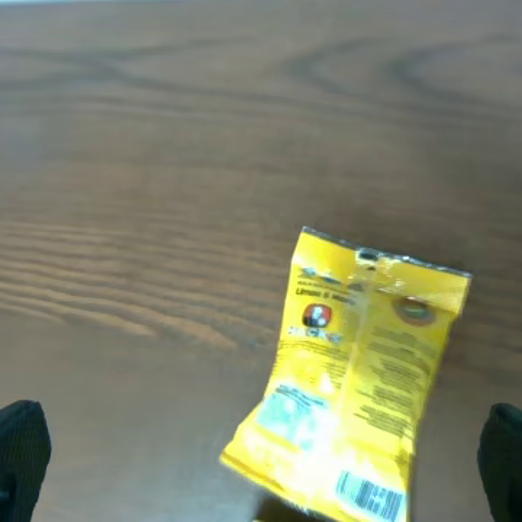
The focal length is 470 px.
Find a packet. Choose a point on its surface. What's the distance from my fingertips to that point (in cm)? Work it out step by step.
Where the fingertips would meet: at (256, 428), depth ≈ 9.5 cm
Packet: at (322, 444), depth ≈ 25.7 cm
Forward = object depth - fingertip depth = 25.7 - 9.5 = 16.2 cm
Right of the fingertips ≈ 3.4 cm
Down from the fingertips ≈ 6.6 cm
Total distance = √(forward² + right² + down²) = √(16.2² + 3.4² + 6.6²) = 17.8 cm
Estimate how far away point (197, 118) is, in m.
0.403
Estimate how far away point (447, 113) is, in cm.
36.4
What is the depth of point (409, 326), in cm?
27.7
